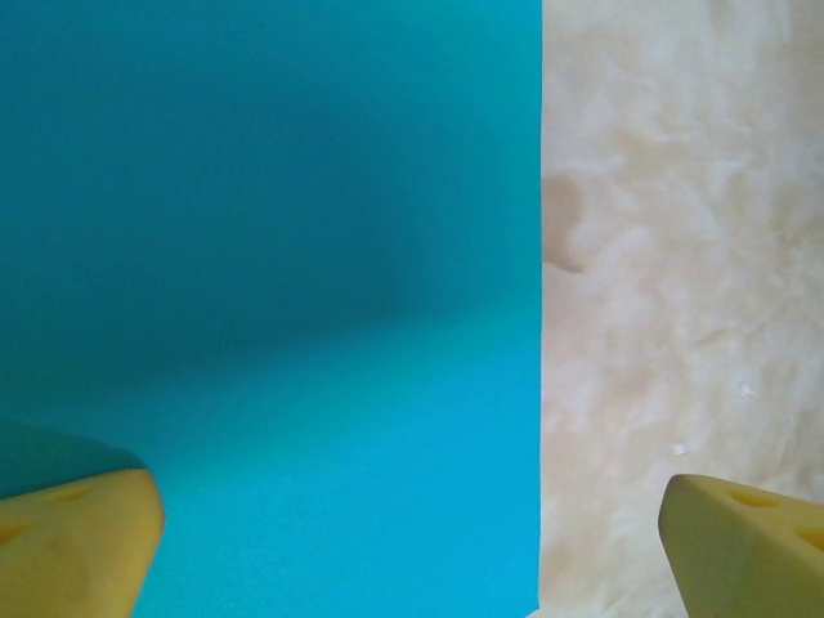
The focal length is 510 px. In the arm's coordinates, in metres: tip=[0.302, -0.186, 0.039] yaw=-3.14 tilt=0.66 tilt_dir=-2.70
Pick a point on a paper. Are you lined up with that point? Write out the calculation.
Paper: at (259, 258)
Spot straight below the gripper: (342, 446)
Offset right in the image: about -0.017 m
Offset up in the image: about 0.044 m
Image right, in the arm's axes = (cos(yaw), sin(yaw)) = (cos(-3.14), sin(-3.14)) = (-1.000, -0.002)
Image up, in the arm's axes = (-sin(yaw), cos(yaw)) = (0.002, -1.000)
Move = offset right * image right + offset up * image up = -0.017 * (-1.000, -0.002) + 0.044 * (0.002, -1.000) = (0.017, -0.044) m
Target = tip + move = (0.302, -0.186) + (0.017, -0.044) = (0.319, -0.230) m
Length of the move = sqrt(0.017^2 + (-0.044)^2) = 0.047 m
Lined up (within 0.02 m)? 0.047 >= 0.02, so no
